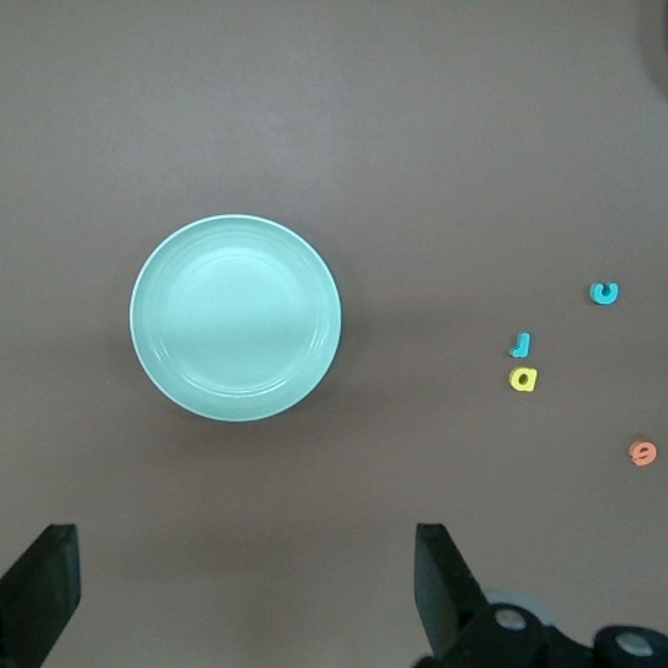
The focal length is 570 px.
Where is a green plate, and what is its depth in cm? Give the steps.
Location: (236, 314)
Opposite edges: (130, 318), (339, 318)
Apparent size = 339 - 130 = 209 px
Physical size ~ 19.7 cm
Depth = focal length * physical size / apparent size = 570 * 19.7 / 209 = 53.7 cm
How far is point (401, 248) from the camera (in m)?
0.56
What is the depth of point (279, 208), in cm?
54.6
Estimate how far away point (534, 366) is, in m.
0.58
